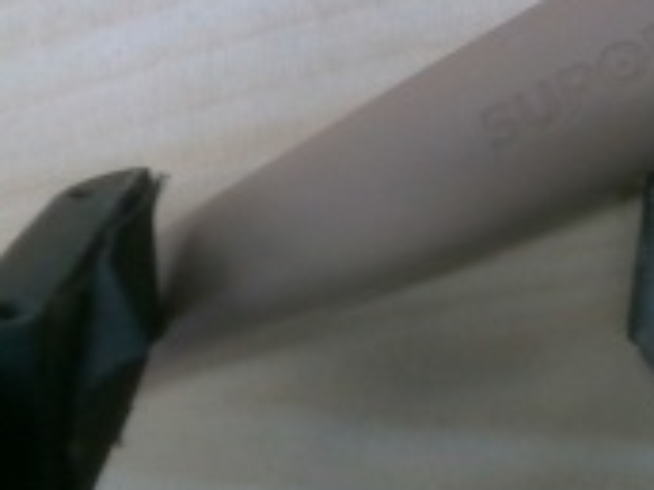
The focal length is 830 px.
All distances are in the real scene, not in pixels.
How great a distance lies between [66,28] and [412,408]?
0.09 m

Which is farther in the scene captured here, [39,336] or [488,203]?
[488,203]

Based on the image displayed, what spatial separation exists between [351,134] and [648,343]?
0.137ft

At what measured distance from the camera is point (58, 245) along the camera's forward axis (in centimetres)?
8.3

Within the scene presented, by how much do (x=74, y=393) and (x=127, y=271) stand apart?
1.7 cm

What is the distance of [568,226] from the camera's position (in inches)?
4.89

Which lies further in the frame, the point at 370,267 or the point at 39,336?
the point at 370,267

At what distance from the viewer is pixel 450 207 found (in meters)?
0.10

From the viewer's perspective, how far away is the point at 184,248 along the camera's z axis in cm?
11.7

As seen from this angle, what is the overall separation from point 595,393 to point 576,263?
0.02 metres

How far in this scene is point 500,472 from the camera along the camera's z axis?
0.14 meters

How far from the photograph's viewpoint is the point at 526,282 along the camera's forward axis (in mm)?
131

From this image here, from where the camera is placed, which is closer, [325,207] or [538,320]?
[325,207]

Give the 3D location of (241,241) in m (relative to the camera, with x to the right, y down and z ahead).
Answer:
(-0.011, -0.001, 0.107)

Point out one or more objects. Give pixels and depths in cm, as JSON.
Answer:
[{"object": "handle", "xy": [583, 104], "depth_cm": 10.9}]

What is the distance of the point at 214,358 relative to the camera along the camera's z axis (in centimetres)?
15.0

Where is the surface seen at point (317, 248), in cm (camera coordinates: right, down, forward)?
(-0.1, 0.0, 10.7)

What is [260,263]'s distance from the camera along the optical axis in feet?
0.35
